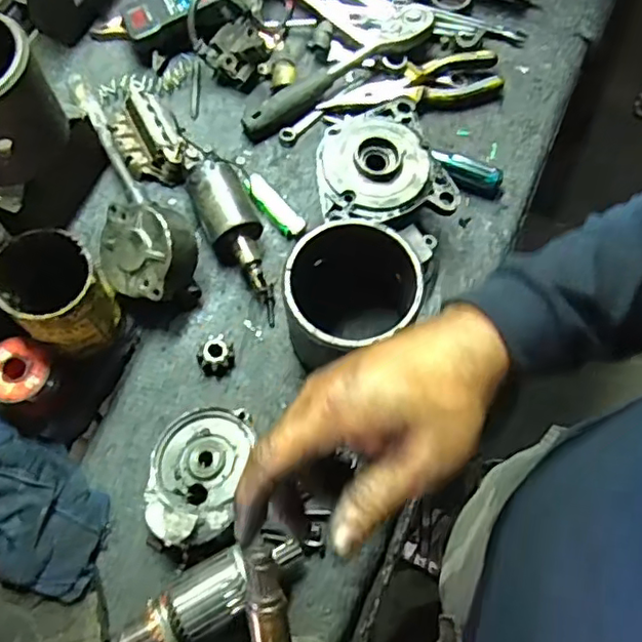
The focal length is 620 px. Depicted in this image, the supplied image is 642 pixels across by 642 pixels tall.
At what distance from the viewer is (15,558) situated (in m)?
0.47

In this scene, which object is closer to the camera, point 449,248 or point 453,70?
point 449,248

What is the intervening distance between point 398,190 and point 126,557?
0.39 meters

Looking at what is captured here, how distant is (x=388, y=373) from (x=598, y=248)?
0.450 feet

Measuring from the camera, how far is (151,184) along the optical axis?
625 millimetres

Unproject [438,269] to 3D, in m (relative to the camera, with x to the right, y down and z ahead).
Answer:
(0.114, -0.050, 0.606)

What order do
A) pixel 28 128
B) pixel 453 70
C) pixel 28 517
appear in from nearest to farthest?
pixel 28 128, pixel 28 517, pixel 453 70

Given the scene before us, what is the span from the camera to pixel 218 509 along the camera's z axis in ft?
1.59

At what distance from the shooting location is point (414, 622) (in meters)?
1.21

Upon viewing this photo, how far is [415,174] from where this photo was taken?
567 millimetres

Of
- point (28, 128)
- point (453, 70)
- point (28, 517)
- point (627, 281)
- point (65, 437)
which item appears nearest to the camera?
point (627, 281)

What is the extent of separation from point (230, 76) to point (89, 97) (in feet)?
0.48

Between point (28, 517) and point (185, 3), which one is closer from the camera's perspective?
point (28, 517)

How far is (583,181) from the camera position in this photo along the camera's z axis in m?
1.95

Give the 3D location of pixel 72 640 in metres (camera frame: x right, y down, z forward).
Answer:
(-0.187, 0.240, 0.466)

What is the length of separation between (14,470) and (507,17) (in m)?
0.69

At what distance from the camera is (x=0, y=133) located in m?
0.41

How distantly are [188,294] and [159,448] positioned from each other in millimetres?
137

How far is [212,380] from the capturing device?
563mm

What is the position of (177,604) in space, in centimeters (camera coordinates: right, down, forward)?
(-10.3, 20.4, 44.7)

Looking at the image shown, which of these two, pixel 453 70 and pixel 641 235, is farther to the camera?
pixel 453 70

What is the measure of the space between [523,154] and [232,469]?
436mm

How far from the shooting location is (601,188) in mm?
2004
